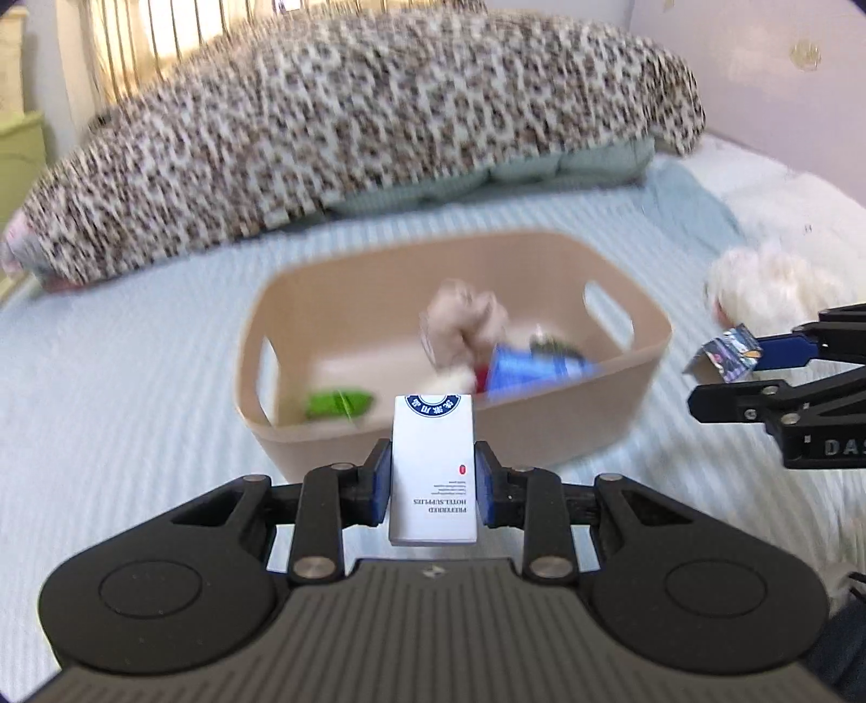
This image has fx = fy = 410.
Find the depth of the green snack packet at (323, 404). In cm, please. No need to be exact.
35 cm or so.
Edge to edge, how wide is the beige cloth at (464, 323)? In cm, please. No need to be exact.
The beige cloth at (464, 323): about 8 cm.
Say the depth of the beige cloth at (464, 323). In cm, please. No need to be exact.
The depth is 34 cm.
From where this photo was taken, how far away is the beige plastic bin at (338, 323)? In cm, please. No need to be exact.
Roughly 38 cm from the viewpoint.
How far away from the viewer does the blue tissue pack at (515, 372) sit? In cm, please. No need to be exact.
It's 32 cm away.
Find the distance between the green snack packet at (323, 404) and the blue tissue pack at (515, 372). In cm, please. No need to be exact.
That's roughly 17 cm.
